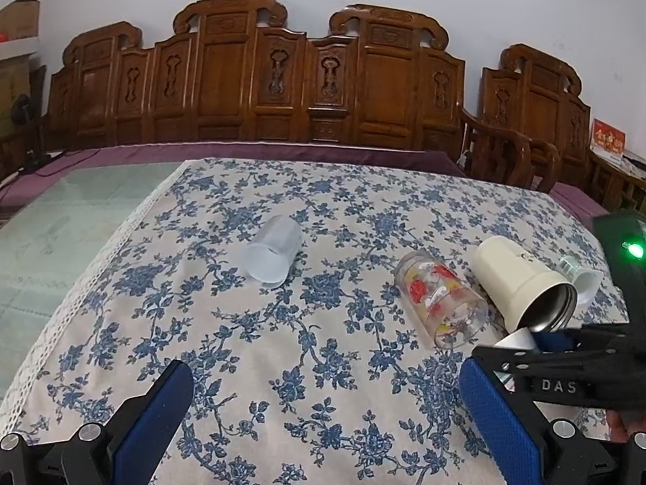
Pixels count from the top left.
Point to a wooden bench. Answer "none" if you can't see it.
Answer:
column 274, row 79
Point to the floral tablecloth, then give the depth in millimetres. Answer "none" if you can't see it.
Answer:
column 274, row 332, 325mm
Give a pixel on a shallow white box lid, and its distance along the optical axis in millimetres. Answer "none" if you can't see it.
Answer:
none
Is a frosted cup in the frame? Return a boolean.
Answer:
True
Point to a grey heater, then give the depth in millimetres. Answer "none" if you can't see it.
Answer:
none
